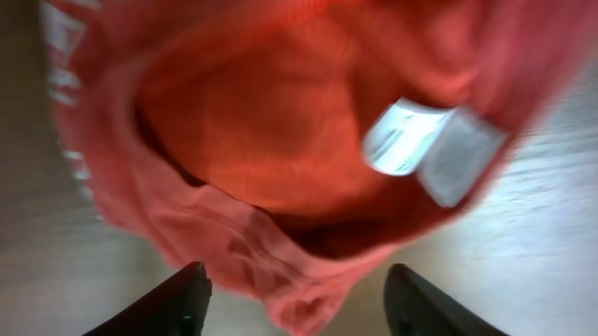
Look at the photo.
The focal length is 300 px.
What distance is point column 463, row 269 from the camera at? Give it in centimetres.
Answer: It's about 23.3 centimetres away.
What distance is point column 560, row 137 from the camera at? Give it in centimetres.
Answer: Close to 17.7 centimetres.
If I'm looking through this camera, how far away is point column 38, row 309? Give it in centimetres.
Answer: 32.5 centimetres from the camera.
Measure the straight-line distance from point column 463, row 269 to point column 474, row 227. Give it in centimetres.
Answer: Around 4.2 centimetres.
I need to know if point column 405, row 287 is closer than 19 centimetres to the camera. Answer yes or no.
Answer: Yes
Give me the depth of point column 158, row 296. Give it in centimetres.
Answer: 6.9 centimetres, roughly.
